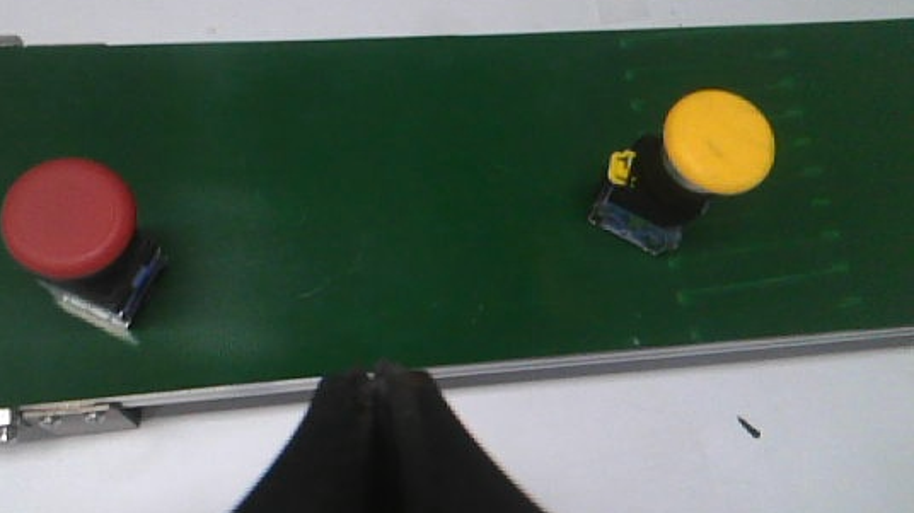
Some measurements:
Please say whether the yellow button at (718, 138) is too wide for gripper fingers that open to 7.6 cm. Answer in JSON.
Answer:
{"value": false}
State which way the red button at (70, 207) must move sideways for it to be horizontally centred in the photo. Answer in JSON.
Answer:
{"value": "right"}
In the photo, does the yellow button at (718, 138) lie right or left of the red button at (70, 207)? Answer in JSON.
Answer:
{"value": "right"}
